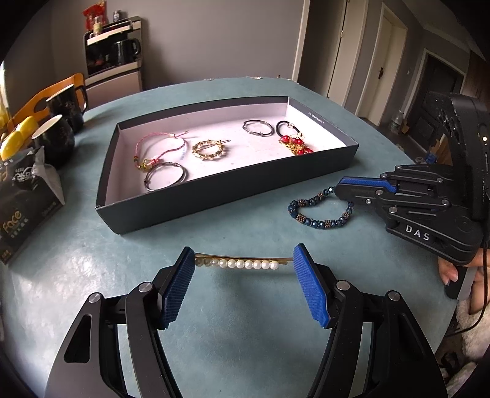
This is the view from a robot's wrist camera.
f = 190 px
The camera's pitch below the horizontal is 48°.
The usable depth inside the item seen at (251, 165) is 1.5 inches.
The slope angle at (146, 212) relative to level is 88°.
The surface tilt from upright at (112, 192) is 4°.
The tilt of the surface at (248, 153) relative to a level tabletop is 1°.
